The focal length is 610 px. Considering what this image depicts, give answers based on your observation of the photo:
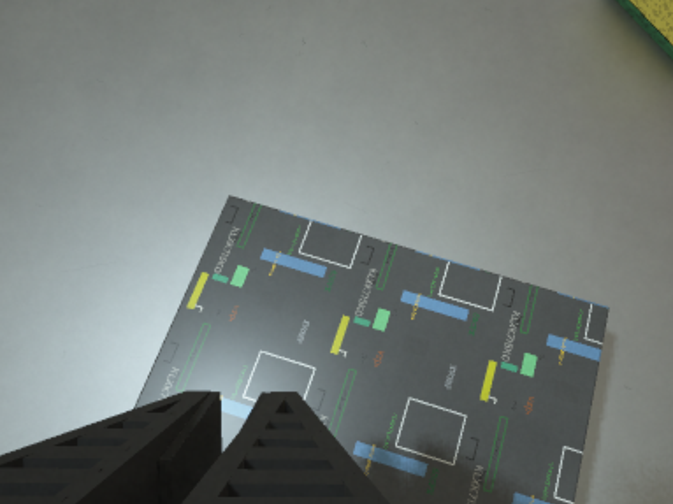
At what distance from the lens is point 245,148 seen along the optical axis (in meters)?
0.29

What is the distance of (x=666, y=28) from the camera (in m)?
0.28

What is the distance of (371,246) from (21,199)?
0.17 meters

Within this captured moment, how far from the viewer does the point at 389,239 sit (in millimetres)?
273

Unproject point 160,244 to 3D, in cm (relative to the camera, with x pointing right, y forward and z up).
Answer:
(-7.7, 28.1, 0.4)

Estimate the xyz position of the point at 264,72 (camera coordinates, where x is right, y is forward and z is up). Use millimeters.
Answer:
(-35, 307, 90)

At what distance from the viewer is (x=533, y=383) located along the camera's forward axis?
0.662ft

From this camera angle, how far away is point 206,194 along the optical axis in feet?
0.94

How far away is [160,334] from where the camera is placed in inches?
10.54

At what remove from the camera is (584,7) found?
307 mm

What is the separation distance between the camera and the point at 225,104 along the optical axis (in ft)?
0.99
